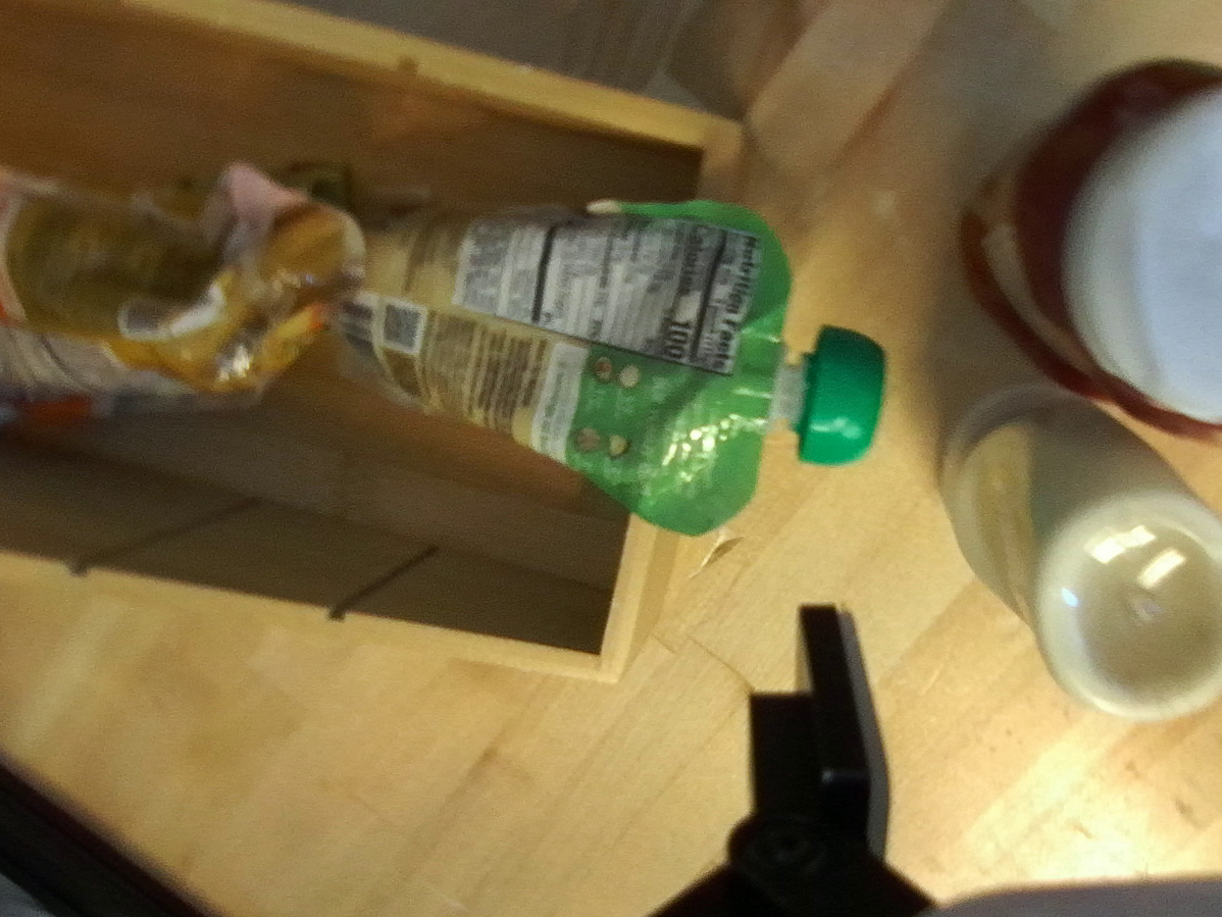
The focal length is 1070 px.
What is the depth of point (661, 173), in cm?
30.7
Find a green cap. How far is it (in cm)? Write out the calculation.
Position in the image: (849, 361)
Opposite edges: (833, 464), (849, 331)
Span in the image = sqrt((849 - 833)^2 + (464 - 331)^2) = 134 px
True span ≈ 3.1 cm
Depth = focal length * true span / span in the image = 1070 * 3.1 / 134 = 24.8 cm
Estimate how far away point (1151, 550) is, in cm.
18.9
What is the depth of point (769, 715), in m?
0.134
